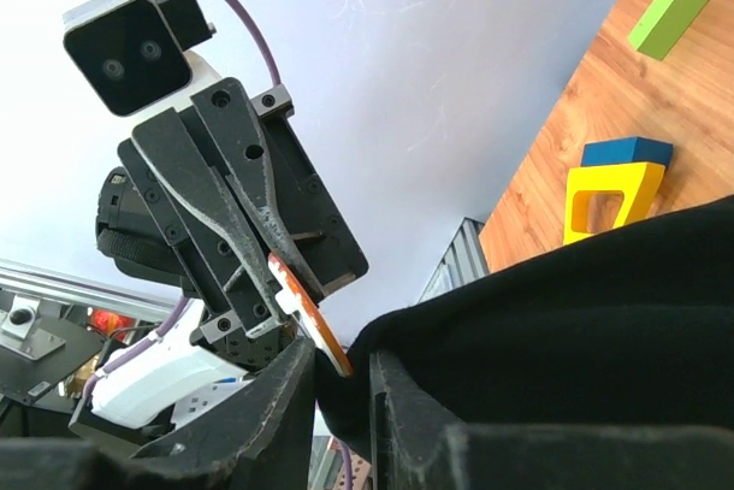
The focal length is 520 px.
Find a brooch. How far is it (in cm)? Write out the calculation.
Pixel: (313, 319)
Endpoints: (269, 266), (351, 375)
Size in the image = √((351 − 269)² + (375 − 266)²) = 136 px
Real size ≈ 3.8 cm
Depth = focal length × real size ÷ size in the image = 520 × 3.8 ÷ 136 = 14.5 cm
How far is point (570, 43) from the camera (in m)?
0.580
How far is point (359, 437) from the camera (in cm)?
13.9
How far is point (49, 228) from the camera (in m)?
0.715
